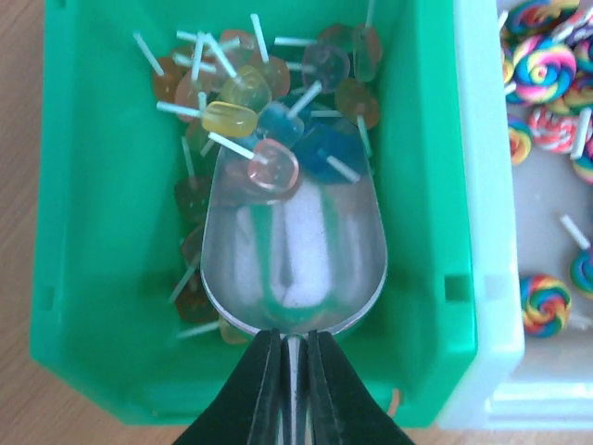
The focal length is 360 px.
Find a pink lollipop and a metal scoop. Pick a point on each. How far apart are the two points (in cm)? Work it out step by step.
Pink lollipop: pixel (273, 167), depth: about 13.8 cm
Metal scoop: pixel (292, 260), depth: about 12.0 cm
Difference in the image plane: about 3.4 cm
Depth difference = 13.8 - 12.0 = 1.8 cm
Straight-line distance = sqrt(difference in the image plane^2 + depth difference^2) = sqrt(3.4^2 + 1.8^2) = 3.8 cm
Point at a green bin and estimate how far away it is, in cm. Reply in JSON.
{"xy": [84, 233], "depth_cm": 11.7}
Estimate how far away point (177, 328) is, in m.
0.170
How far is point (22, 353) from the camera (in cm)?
18.0
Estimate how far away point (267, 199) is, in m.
0.135
